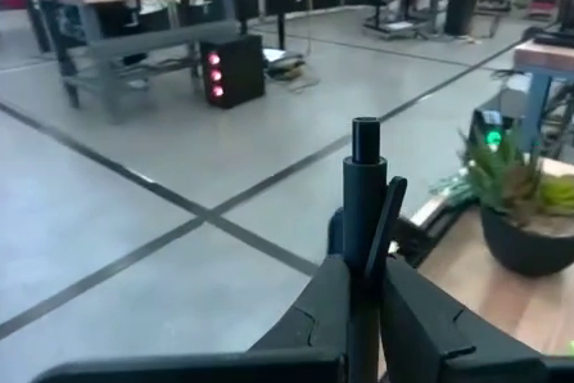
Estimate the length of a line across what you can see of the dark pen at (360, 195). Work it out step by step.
Real span ≈ 1.0 cm
Endpoints: (343, 195), (386, 196)
Span in the image = √((386 - 343)² + (196 - 195)²) = 43 px
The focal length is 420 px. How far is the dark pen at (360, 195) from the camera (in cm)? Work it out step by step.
Distance = focal length · real span / span in the image = 420 · 1.0 / 43 = 9.8 cm
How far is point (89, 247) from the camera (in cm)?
174.7
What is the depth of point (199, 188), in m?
2.191
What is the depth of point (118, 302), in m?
1.482
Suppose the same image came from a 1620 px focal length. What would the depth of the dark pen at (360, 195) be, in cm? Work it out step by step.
Distance = focal length · real span / span in the image = 1620 · 1.0 / 43 = 37.7 cm
